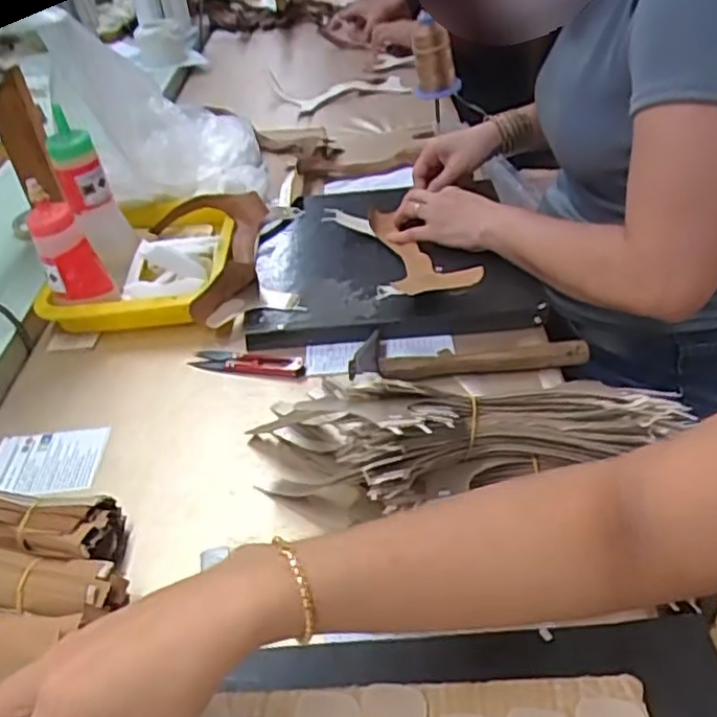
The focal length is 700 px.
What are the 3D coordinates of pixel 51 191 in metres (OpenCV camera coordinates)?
(-0.368, -0.200, 0.843)

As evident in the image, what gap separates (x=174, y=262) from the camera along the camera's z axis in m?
0.736

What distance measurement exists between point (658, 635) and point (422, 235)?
47.9 cm

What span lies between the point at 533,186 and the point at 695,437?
828mm

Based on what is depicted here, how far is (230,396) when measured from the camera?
0.649 m

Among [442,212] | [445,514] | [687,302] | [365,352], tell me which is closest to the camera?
[445,514]

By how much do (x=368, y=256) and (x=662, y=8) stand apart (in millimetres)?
368

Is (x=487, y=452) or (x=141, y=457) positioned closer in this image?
(x=487, y=452)

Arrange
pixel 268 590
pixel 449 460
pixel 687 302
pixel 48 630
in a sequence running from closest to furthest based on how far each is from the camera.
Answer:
pixel 268 590
pixel 48 630
pixel 449 460
pixel 687 302

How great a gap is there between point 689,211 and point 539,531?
12.75 inches

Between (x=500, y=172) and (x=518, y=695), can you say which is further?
(x=500, y=172)

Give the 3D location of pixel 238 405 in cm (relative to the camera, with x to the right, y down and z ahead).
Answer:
(-10.9, 4.2, 63.8)

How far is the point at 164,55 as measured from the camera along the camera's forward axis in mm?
1459

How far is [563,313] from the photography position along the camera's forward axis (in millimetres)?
756

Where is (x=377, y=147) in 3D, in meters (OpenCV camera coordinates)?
(0.030, -0.332, 1.106)

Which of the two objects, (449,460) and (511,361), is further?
(511,361)

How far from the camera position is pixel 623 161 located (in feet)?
2.062

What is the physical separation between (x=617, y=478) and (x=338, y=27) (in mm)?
1477

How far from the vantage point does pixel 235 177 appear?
2.946 ft

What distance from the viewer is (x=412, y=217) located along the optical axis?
2.550ft

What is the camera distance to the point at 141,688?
30.1 cm

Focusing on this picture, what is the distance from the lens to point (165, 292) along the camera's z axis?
726mm

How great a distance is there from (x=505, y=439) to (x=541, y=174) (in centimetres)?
70.2
